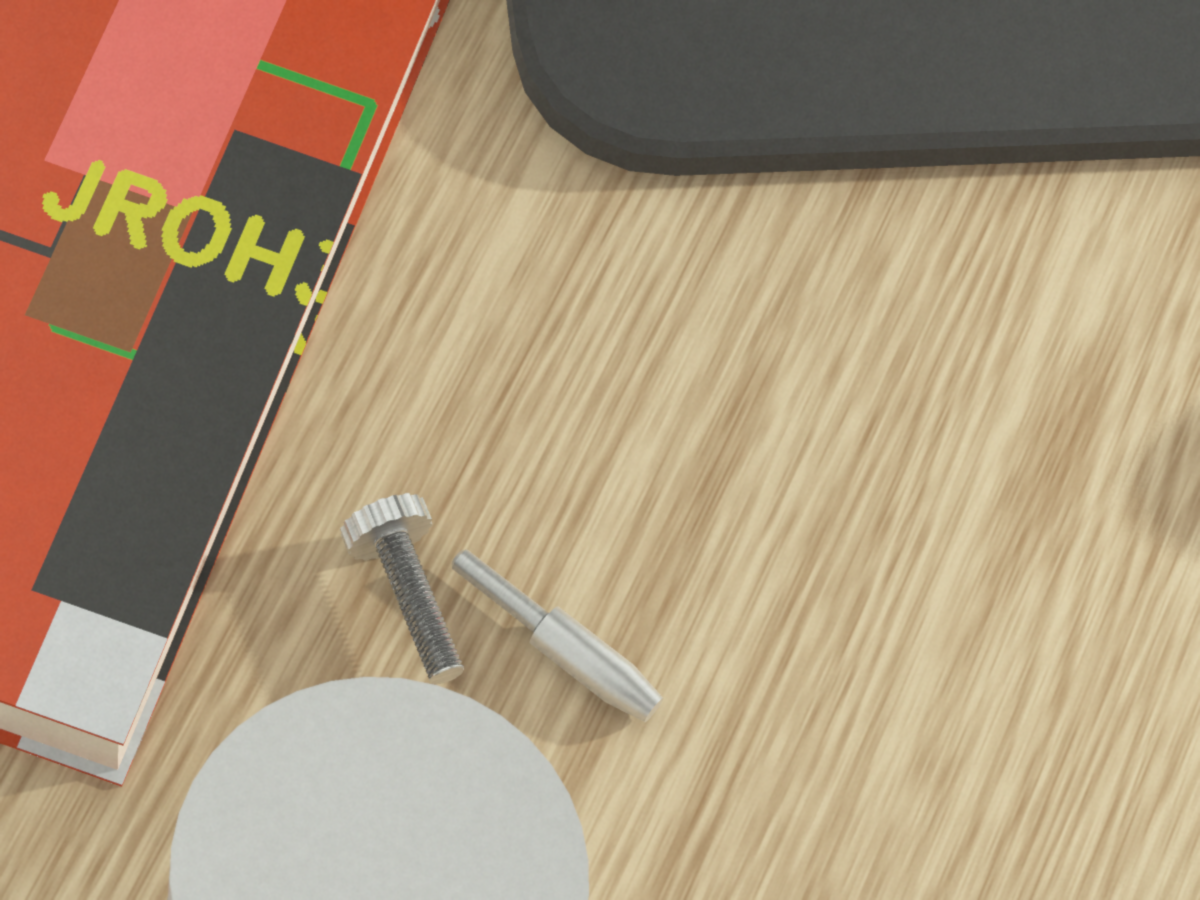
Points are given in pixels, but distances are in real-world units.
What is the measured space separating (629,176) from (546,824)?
1.255ft

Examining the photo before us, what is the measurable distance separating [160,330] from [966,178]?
0.146m

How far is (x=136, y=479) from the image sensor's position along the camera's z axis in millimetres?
593

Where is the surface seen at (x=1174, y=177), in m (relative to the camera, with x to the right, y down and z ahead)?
(0.100, -0.048, 0.663)

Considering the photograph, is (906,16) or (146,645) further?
(906,16)

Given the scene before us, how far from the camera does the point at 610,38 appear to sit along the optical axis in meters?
0.649

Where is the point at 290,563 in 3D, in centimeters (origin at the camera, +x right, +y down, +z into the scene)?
(-5.0, 1.8, 61.0)

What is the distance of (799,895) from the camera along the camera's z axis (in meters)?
0.596

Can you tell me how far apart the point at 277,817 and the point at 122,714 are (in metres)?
0.308

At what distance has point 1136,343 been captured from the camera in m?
0.647

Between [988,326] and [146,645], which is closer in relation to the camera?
[146,645]

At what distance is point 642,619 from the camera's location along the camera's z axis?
0.613m

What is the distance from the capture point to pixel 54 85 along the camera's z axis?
62.2 centimetres

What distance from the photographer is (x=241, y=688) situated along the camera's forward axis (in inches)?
23.59

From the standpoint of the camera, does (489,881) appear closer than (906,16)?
Yes

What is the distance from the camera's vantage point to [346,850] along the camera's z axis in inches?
10.68
